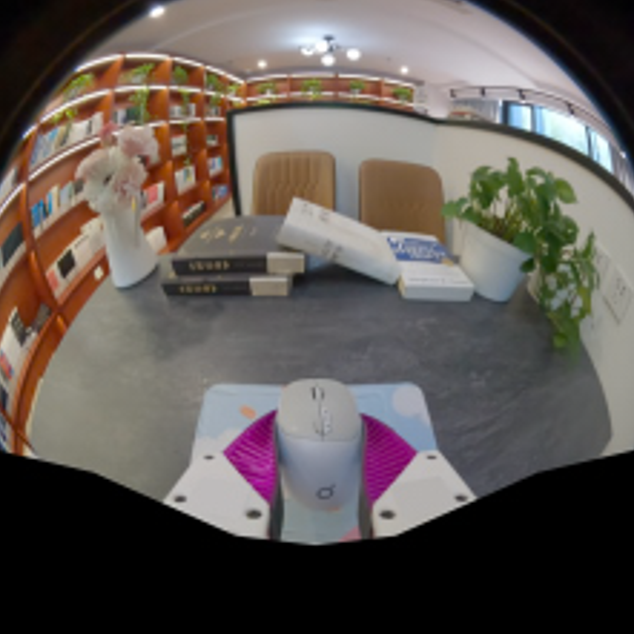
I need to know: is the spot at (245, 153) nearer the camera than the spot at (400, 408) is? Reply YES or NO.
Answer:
NO
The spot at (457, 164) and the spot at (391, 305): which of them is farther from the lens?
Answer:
The spot at (457, 164)
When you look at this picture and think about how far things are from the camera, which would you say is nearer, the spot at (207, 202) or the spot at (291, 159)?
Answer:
The spot at (291, 159)
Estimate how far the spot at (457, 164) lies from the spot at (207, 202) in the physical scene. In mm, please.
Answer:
Around 2888 mm
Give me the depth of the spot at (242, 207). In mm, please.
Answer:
Around 1350 mm
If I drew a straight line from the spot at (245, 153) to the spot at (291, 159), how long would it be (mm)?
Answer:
Around 305 mm
